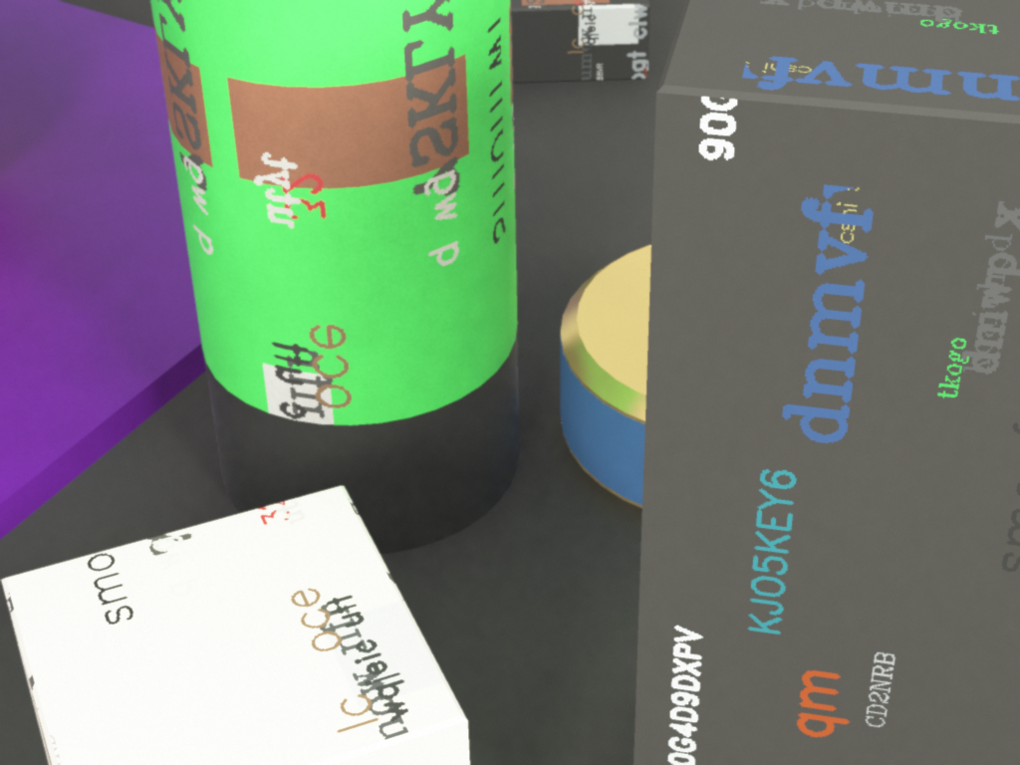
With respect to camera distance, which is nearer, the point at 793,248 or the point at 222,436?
the point at 793,248

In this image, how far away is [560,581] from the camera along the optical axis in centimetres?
42.8

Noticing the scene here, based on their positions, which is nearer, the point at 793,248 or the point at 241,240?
the point at 793,248

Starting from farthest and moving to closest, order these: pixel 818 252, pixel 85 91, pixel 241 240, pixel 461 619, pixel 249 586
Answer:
pixel 85 91, pixel 461 619, pixel 241 240, pixel 249 586, pixel 818 252

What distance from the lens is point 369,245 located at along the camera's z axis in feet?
1.258

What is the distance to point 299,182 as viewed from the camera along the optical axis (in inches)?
14.71

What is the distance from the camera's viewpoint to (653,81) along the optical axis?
624 mm

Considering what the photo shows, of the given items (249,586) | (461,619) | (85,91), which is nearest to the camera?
(249,586)

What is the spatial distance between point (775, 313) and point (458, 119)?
0.443 feet

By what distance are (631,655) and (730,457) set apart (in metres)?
0.141

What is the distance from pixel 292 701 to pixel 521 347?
7.94 inches

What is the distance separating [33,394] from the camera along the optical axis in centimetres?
47.3

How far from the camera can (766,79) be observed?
0.243 metres

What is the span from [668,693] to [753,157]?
0.106 m

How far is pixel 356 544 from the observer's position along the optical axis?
13.68 inches

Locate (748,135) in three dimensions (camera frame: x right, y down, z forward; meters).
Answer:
(0.032, -0.033, 0.243)

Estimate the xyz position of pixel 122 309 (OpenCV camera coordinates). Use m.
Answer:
(-0.107, -0.020, 0.504)

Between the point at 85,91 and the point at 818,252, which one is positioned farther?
the point at 85,91

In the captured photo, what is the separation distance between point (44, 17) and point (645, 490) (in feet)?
1.434

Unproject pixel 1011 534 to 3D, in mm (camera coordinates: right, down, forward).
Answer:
(75, 23, 274)

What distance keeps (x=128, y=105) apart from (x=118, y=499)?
0.620ft

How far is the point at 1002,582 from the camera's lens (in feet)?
0.918

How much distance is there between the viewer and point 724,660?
0.303 metres
